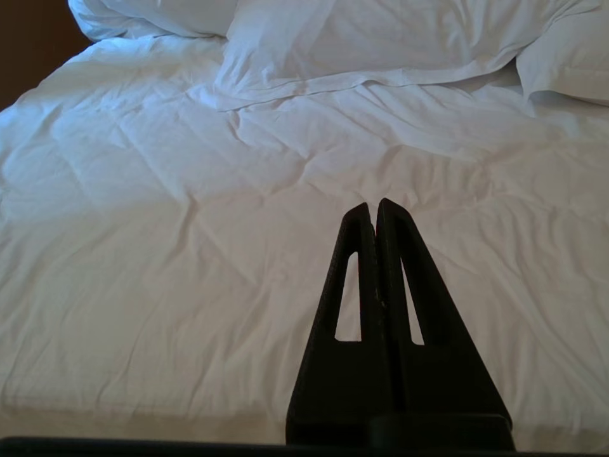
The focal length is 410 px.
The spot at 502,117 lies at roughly 744 millimetres from the camera.
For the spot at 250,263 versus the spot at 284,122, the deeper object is the spot at 284,122.
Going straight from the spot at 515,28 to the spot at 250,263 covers 713 millimetres.
